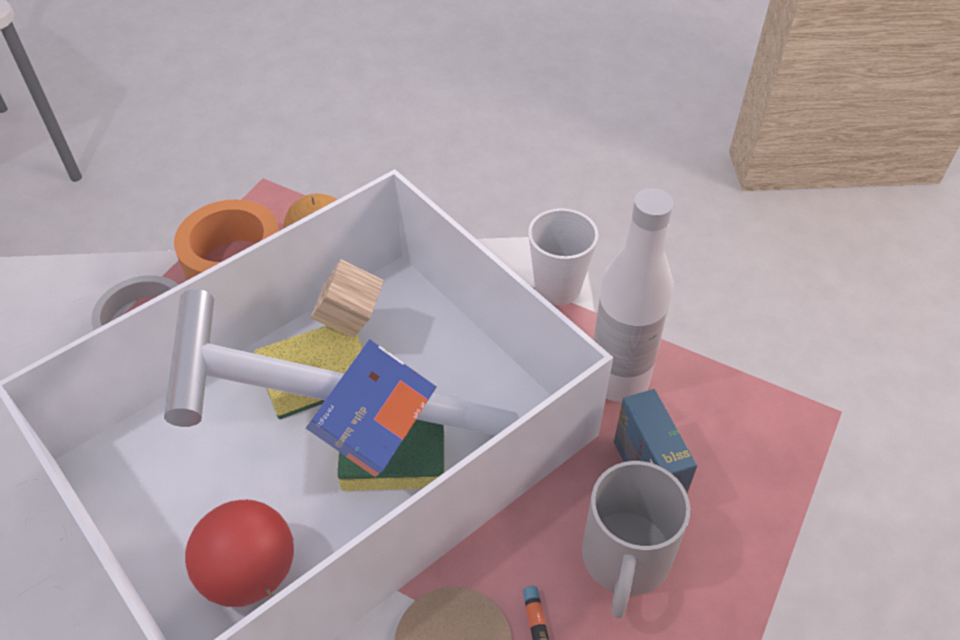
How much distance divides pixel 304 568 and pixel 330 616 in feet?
0.247

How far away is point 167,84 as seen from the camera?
247.3 centimetres

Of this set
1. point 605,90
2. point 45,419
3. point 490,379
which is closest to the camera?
point 45,419

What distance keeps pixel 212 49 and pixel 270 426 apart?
2.017 m

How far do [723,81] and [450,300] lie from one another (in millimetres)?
1803

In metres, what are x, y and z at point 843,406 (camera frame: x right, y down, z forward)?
(0.723, 0.172, 1.808)

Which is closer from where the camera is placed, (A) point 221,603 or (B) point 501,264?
(A) point 221,603

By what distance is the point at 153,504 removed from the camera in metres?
0.791

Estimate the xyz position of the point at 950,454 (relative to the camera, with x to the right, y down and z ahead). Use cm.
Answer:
(89.9, 25.7, 173.9)

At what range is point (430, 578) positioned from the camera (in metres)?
0.751

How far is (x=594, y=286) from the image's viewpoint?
2010 mm

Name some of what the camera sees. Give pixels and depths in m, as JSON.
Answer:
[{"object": "box", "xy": [653, 437], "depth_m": 0.751}, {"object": "block", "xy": [347, 299], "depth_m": 0.823}]

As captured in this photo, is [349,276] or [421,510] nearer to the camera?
[421,510]

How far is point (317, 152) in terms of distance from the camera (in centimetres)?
229.5

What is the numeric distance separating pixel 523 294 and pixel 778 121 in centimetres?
144.8

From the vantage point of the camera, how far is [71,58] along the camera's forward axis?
2549 millimetres

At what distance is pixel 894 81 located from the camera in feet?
6.452

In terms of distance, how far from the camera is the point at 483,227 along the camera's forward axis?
6.975 feet
